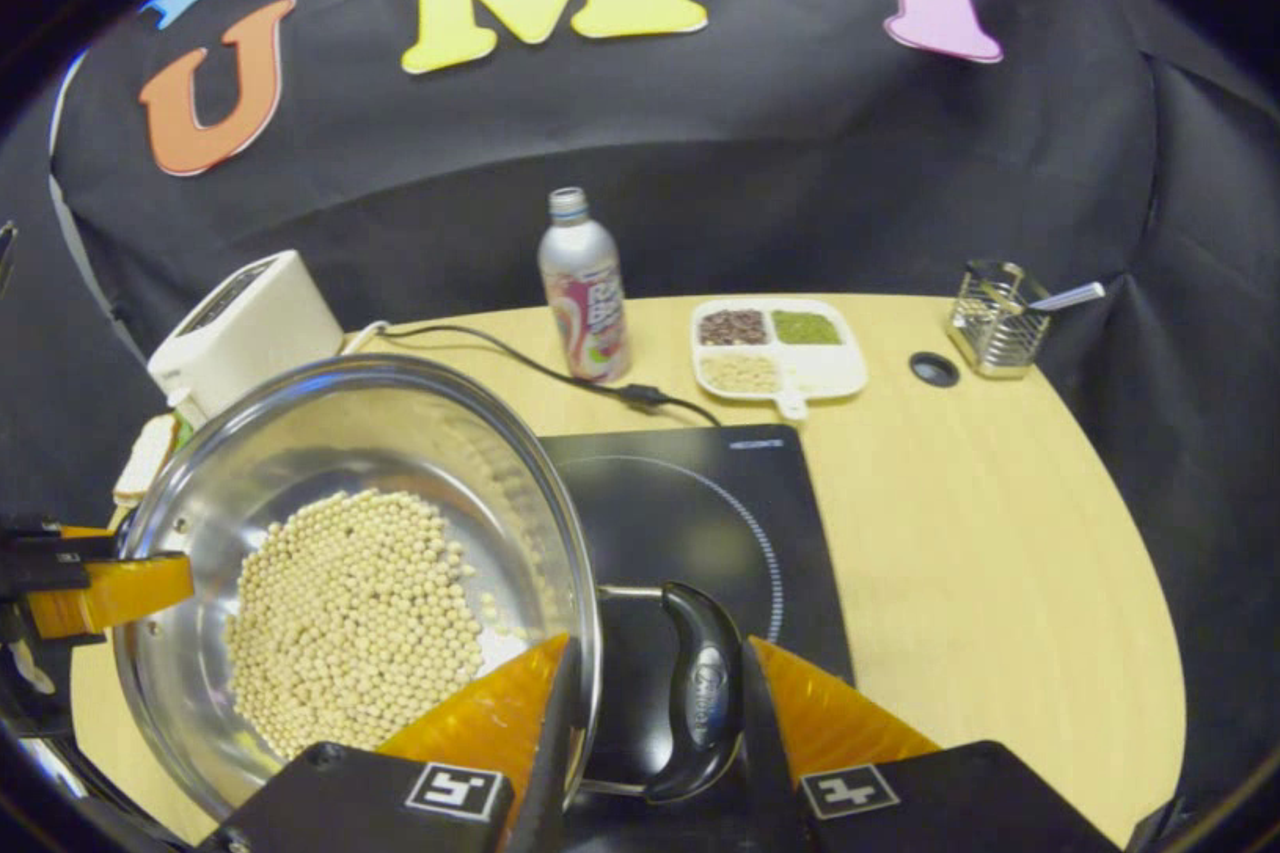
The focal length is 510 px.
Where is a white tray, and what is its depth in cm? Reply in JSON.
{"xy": [823, 373], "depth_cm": 43.8}
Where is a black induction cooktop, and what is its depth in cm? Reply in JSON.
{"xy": [698, 511], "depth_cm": 31.0}
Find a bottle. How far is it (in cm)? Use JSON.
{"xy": [578, 252], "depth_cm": 37.1}
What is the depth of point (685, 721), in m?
0.117
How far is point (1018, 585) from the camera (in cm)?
28.3
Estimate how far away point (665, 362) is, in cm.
49.6
